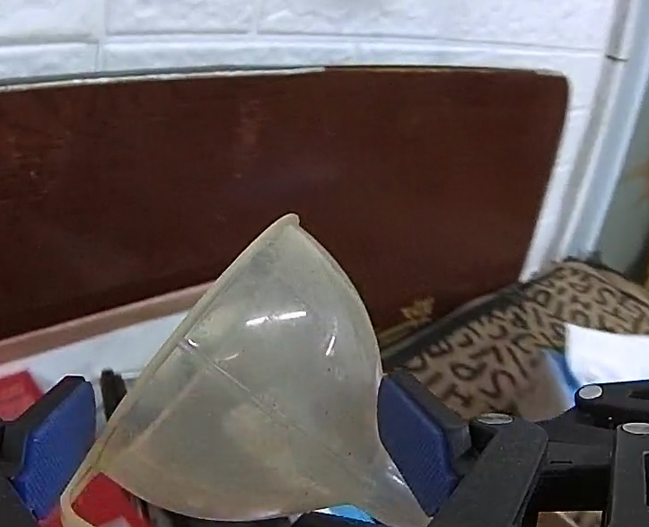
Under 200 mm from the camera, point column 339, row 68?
No.

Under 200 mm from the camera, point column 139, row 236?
No.

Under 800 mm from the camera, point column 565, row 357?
Yes.

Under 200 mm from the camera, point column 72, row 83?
No.

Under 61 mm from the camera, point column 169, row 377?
No.

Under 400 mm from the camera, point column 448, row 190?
No.

